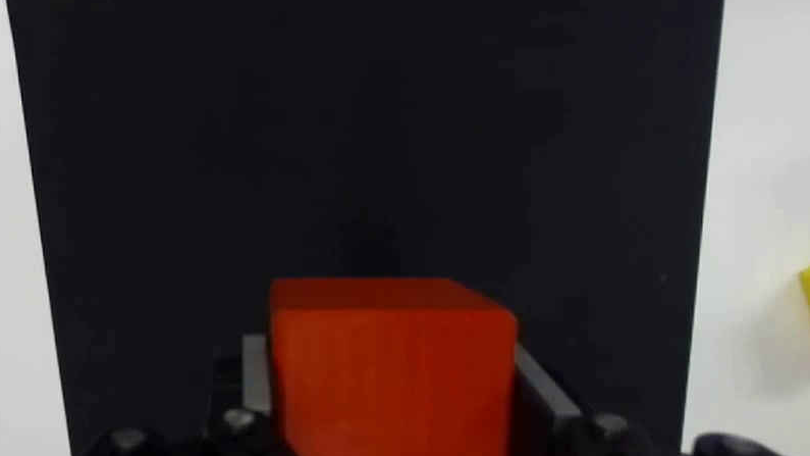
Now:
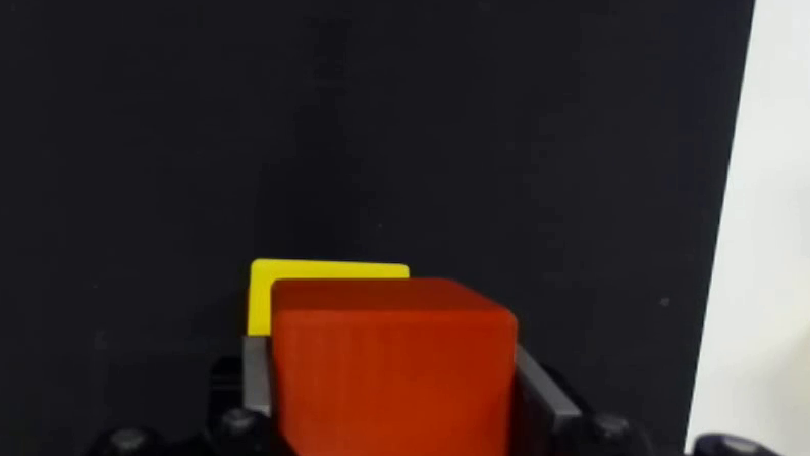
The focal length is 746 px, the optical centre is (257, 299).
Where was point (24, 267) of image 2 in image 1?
[151, 303]
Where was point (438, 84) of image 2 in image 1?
[466, 126]
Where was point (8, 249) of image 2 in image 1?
[137, 290]
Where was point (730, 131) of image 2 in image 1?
[707, 137]
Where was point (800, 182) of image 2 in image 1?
[767, 171]
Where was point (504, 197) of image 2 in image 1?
[527, 209]
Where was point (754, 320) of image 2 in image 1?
[737, 285]
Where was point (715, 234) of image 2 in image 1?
[700, 220]
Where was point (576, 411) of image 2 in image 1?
on the gripper
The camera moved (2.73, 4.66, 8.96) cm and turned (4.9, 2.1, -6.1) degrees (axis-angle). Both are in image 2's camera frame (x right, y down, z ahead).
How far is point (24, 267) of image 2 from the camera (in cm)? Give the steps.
In image 1: (151, 303)
Lens distortion: small
Without the rotation = (151, 303) rotated by (-4.9, -2.1, 6.1) degrees = (119, 354)
Parallax in x = 119 - 24 = 95 px
Pixels from centre = 119 - 257 = -138 px
Depth = (focal length * move right - pixels from centre * move ahead) / parallax = (746 * 2.73 - (-138) * 8.96) / 95 = (2036.58 - (-1236.48)) / 95 = 3273.06 / 95 = 34.5 cm
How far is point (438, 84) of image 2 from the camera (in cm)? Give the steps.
In image 1: (466, 126)
Lens distortion: small
Without the rotation = (466, 126) rotated by (-4.9, -2.1, 6.1) degrees = (447, 214)
Parallax in y = 214 - 84 = 130 px
Pixels from centre = 214 - 299 = -85 px
Depth = (focal length * move down - pixels from centre * move ahead) / parallax = (746 * 4.66 - (-85) * 8.96) / 130 = (3476.36 - (-761.6)) / 130 = 4237.96 / 130 = 32.6 cm
